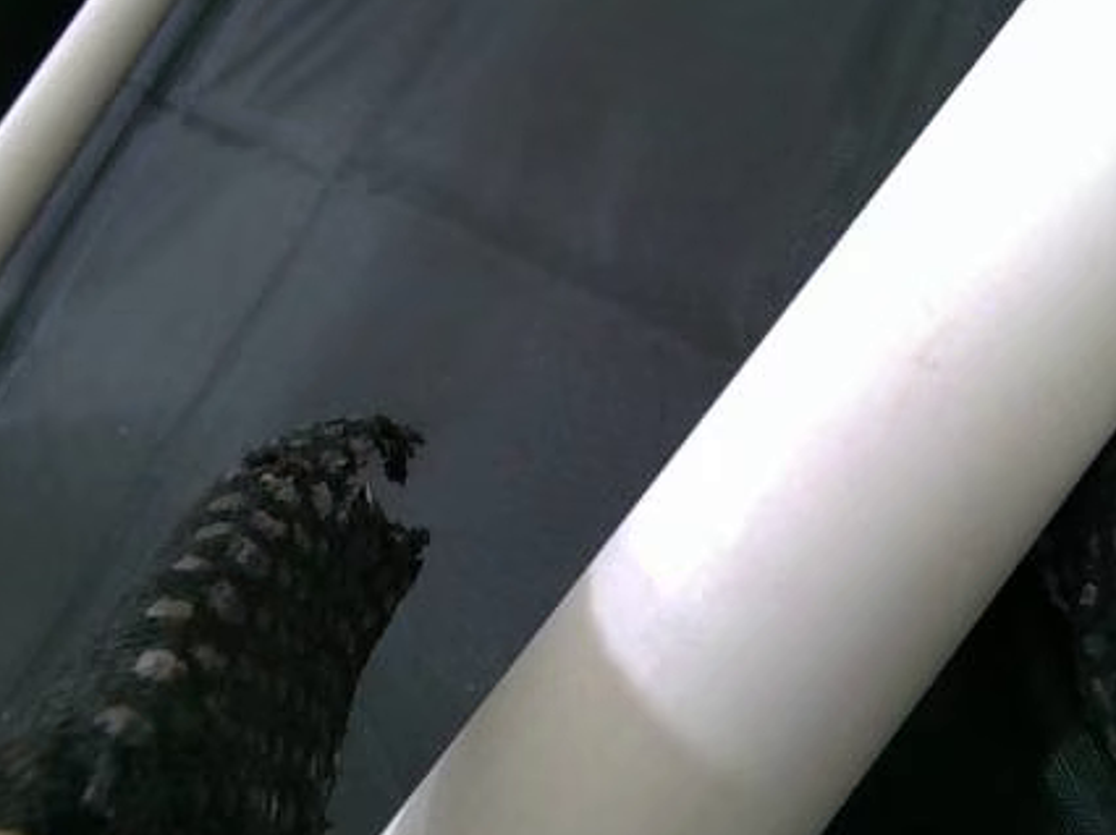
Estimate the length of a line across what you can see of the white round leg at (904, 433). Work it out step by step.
Physical span ~ 2.9 cm
Edges: (770, 331), (1035, 532)
Apparent span = sqrt((1035 - 770)**2 + (532 - 331)**2) = 333 px
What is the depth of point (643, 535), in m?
0.094
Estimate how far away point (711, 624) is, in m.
0.084
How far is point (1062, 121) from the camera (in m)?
0.087
